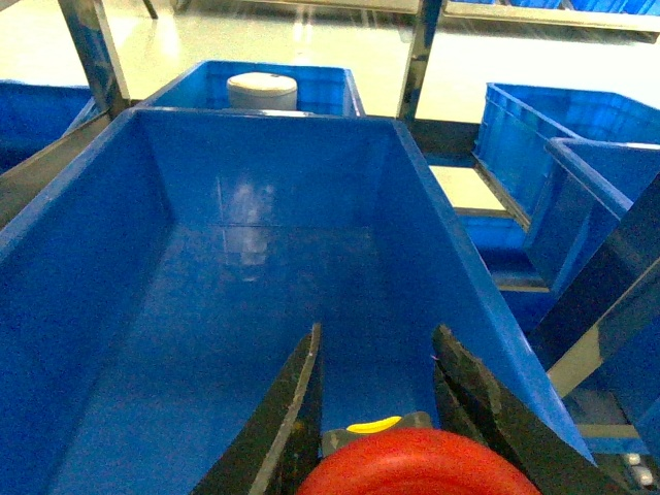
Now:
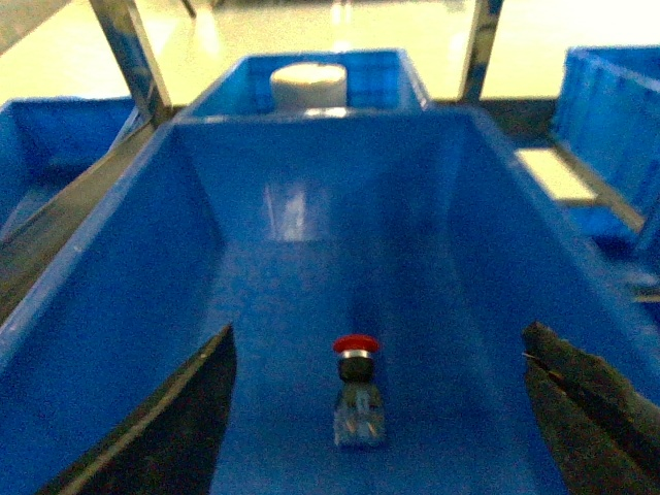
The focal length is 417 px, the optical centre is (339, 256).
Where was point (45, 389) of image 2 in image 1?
[20, 305]
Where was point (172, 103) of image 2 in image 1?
[130, 97]
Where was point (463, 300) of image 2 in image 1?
[380, 279]
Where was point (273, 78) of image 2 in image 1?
[230, 83]
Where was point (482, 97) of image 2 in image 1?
[416, 118]
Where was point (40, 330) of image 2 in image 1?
[19, 256]
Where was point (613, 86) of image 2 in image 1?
[517, 114]
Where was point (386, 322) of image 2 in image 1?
[314, 293]
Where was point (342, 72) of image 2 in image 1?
[294, 83]
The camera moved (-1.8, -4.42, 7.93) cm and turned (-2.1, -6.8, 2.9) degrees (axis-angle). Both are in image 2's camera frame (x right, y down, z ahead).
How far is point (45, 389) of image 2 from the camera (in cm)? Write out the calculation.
Match in image 1: (20, 305)
Lens distortion: small
With the camera's turn undone = (20, 305) rotated by (2.1, 6.8, -2.9) degrees = (95, 300)
Disparity in y = 300 - 389 = -89 px
Pixels from centre = 300 - 256 = 44 px
Depth = (focal length * move down - pixels from centre * move ahead) / disparity = (417 * (-4.42) - 44 * 7.93) / (-89) = (-1843.14 - 348.92) / (-89) = -2192.06 / (-89) = 24.6 cm
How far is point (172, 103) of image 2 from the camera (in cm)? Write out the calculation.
Match in image 1: (130, 97)
Lens distortion: small
With the camera's turn undone = (130, 97) rotated by (2.1, 6.8, -2.9) degrees = (179, 97)
Disparity in x = 179 - 172 = 7 px, too small to triangulate
Depth: about 90.1 cm
